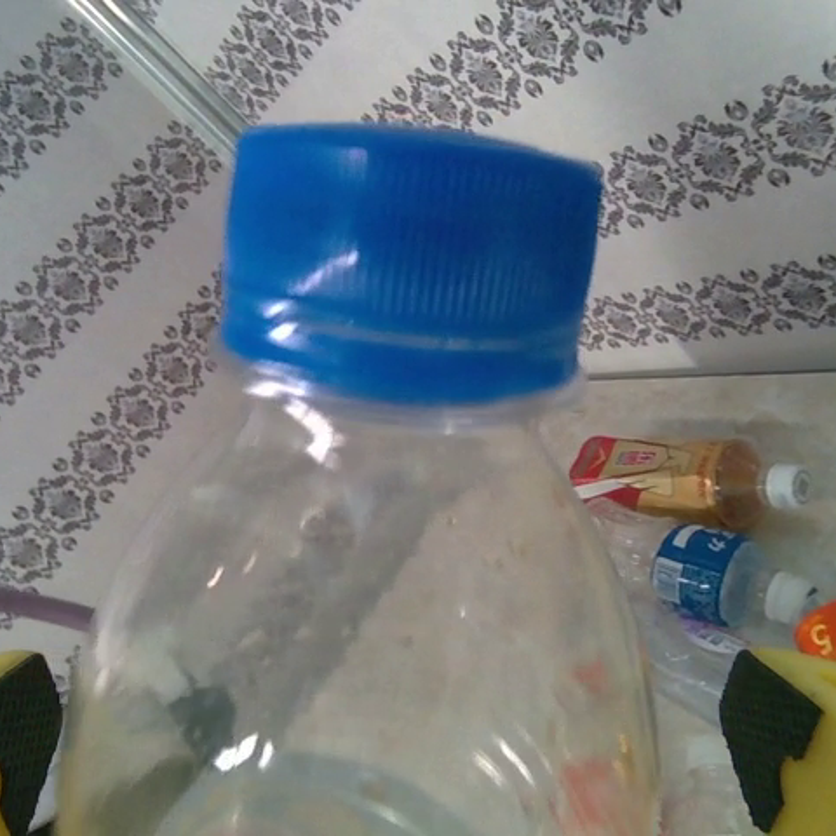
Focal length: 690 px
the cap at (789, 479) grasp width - 3 cm
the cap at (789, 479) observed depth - 45 cm
